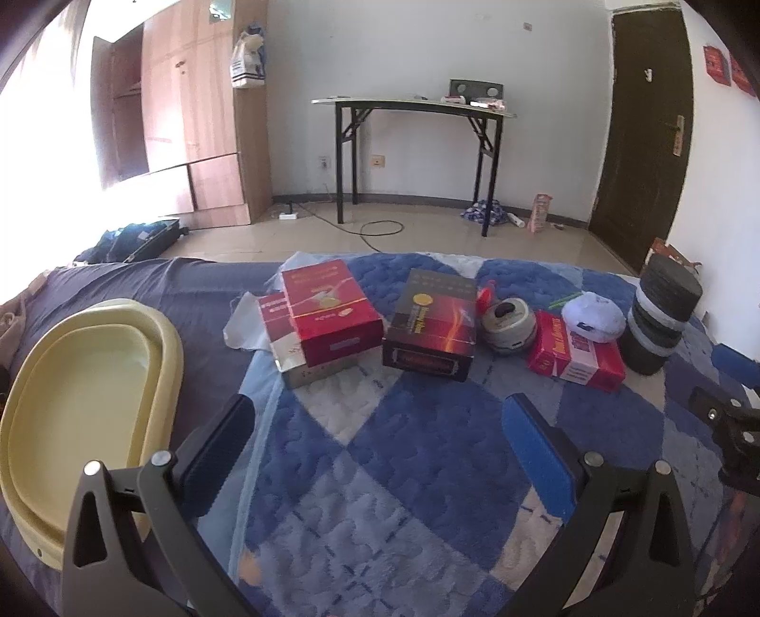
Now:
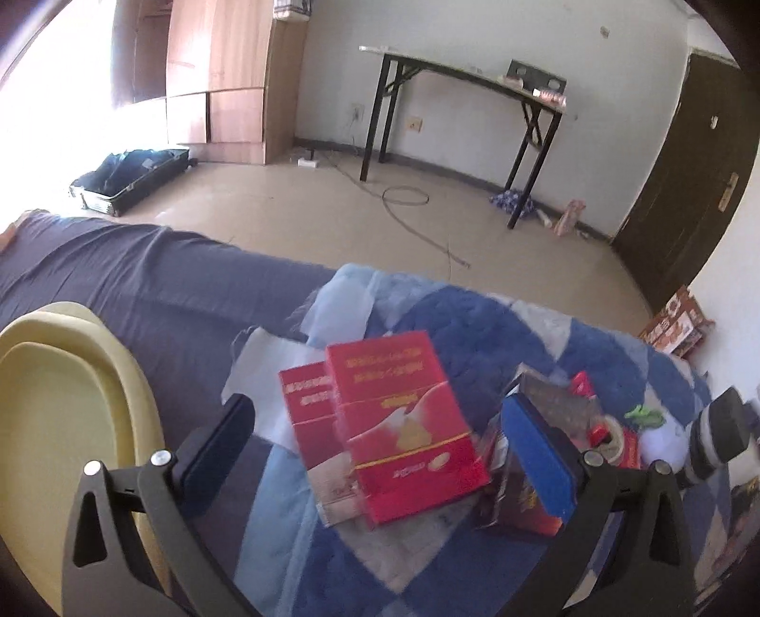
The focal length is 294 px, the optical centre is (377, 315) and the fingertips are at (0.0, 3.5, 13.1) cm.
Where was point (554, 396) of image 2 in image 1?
[437, 278]
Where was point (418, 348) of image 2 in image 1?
[335, 266]
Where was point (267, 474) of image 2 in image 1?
[250, 368]
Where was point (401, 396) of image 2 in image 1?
[322, 286]
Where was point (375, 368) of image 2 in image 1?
[308, 277]
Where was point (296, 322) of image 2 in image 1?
[270, 285]
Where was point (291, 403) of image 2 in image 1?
[264, 312]
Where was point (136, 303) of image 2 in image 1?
[163, 298]
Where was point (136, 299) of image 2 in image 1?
[163, 295]
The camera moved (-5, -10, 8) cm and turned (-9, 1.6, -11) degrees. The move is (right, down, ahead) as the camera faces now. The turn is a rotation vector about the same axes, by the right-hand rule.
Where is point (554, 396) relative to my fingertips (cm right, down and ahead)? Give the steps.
In image 1: (437, 278)
Lens distortion: too large to triangulate
Depth by eye ≈ 13.8 cm
Right of the camera ≈ 9.9 cm
Down from the camera ≈ 4.5 cm
Offset = (right, down, depth) - fingertips = (9.9, 4.5, 13.8) - (0.0, 3.5, 13.1) = (9.9, 1.0, 0.7) cm
Between the fingers? no
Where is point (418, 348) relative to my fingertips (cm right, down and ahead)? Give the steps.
In image 1: (335, 266)
Lens distortion: small
Corrected for the turn = (335, 266) rotated by (9, -1.6, 11) degrees = (340, 208)
Shift in y = 208 - 348 = -140 px
Pixels from centre = 208 - 315 = -107 px
Depth = (focal length × move down - pixels from centre × move ahead) / shift = (294 × (-10) - (-107) × 8) / (-140) = (-2940 - (-856)) / (-140) = -2084 / (-140) = 14.9 cm
Right of the camera = (x - centre x) × depth / focal length = (418 - 377) × 14.9 / 294 = 2.1 cm
Down from the camera = (y - centre y) × depth / focal length = (348 - 315) × 14.9 / 294 = 1.7 cm
Offset = (right, down, depth) - fingertips = (2.1, 1.7, 14.9) - (0.0, 3.5, 13.1) = (2.1, -1.8, 1.8) cm
Between the fingers? no
